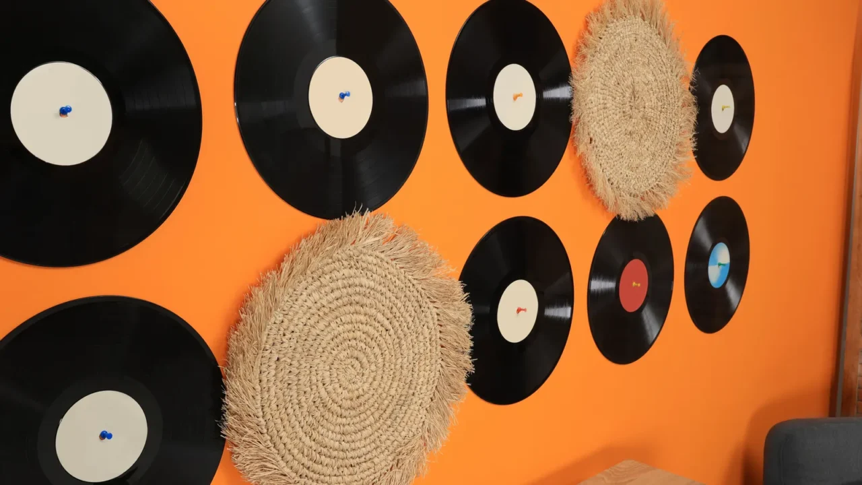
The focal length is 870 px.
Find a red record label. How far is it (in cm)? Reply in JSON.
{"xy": [634, 285], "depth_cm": 156.6}
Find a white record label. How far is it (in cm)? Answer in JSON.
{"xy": [49, 117], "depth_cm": 92.4}
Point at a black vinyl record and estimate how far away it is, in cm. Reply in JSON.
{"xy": [517, 308], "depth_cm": 135.1}
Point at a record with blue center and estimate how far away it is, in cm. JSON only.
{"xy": [716, 264], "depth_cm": 178.5}
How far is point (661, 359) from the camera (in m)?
1.669
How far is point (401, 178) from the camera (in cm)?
119.0
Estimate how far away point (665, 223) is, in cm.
163.4
